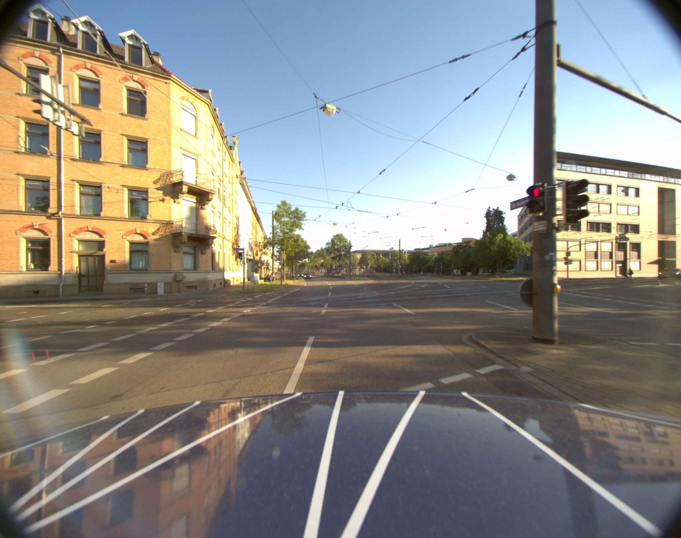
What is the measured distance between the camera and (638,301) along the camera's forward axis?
1315cm

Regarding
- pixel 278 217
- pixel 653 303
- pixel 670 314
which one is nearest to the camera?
pixel 670 314

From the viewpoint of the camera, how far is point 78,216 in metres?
14.9

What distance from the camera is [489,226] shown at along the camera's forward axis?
5118 centimetres

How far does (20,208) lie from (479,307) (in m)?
25.9

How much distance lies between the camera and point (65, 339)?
20.7 feet

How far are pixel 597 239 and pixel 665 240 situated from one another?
1946 centimetres

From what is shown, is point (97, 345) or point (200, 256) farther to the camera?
point (200, 256)

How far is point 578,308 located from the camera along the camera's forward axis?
11.0m

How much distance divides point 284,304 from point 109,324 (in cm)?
656

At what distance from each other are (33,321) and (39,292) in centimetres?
877

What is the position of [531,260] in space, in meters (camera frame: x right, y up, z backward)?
(3.97, 0.24, -5.01)

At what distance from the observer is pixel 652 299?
14222 mm

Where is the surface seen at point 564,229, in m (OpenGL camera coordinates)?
(4.09, 0.77, -4.40)

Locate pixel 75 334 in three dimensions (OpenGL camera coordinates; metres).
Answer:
(-7.60, -1.78, -6.82)

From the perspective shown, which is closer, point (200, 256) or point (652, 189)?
point (200, 256)

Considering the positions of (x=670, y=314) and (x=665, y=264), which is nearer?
(x=670, y=314)

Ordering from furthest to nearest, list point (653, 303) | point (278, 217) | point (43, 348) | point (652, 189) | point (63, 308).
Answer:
point (652, 189), point (278, 217), point (653, 303), point (63, 308), point (43, 348)

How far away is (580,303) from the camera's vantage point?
1255 centimetres

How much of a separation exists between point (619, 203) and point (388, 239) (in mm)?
50086

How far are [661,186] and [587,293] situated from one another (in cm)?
5786

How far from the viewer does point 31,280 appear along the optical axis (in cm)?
1404

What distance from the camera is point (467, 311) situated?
10218 mm
